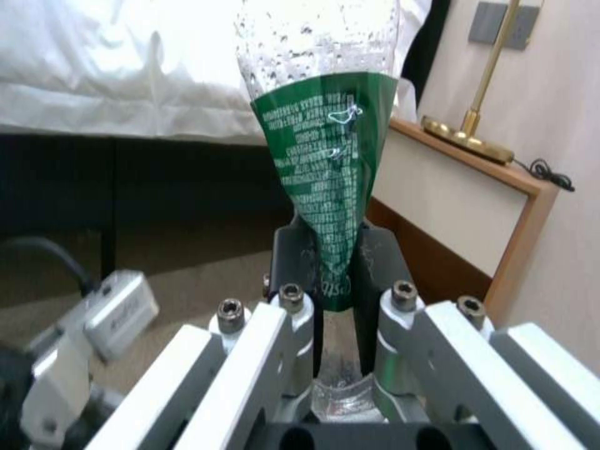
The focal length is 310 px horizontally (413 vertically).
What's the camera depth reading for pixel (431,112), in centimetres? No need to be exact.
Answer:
112 cm
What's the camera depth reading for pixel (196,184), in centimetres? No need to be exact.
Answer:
67 cm
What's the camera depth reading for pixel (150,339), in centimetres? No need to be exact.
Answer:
64 cm
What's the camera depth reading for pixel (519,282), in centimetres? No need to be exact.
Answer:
93 cm
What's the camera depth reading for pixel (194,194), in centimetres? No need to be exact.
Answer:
67 cm
